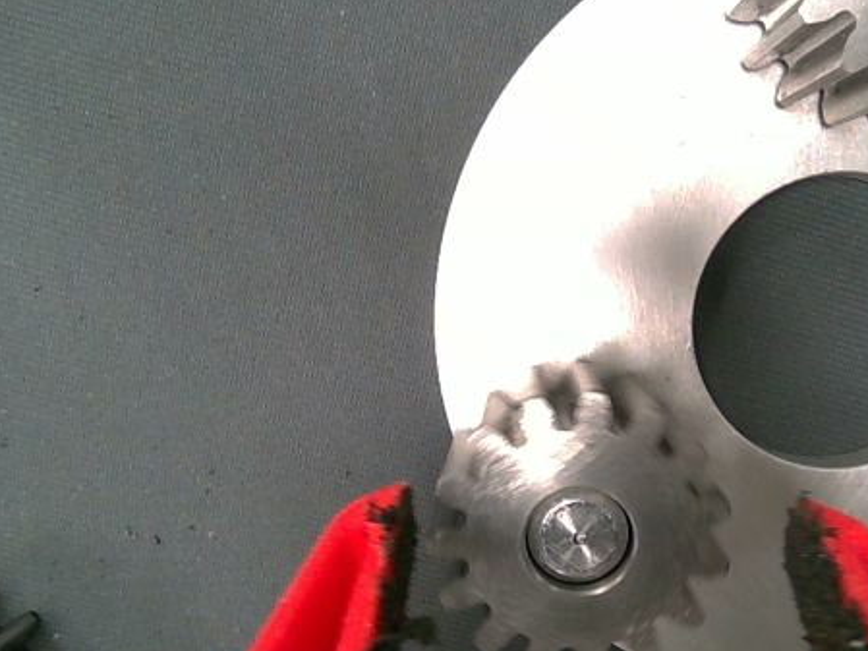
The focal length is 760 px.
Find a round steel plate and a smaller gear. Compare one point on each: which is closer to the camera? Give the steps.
Round steel plate: at (596, 254), depth ~ 12.5 cm
Smaller gear: at (580, 536), depth ~ 9.4 cm
Depths: 9.4 < 12.5
Answer: smaller gear
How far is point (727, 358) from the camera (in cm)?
13.4
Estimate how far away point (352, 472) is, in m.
0.136
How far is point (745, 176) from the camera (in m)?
0.125
